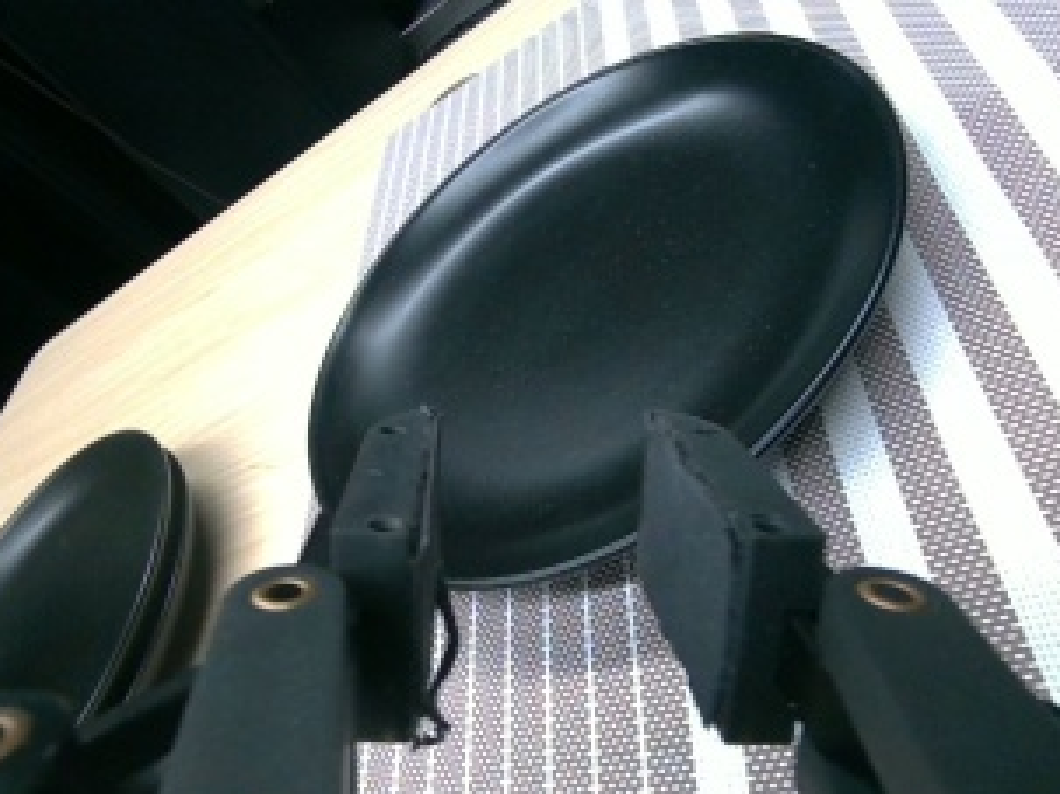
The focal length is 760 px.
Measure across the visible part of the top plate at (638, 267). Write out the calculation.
True size ≈ 20.0 cm
Edge pixels: (323, 499), (892, 115)
Size in pixels = √((892 − 323)² + (499 − 115)²) = 686 px
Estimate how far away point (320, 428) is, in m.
0.28
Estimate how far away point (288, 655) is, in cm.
6.3
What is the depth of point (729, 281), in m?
0.23
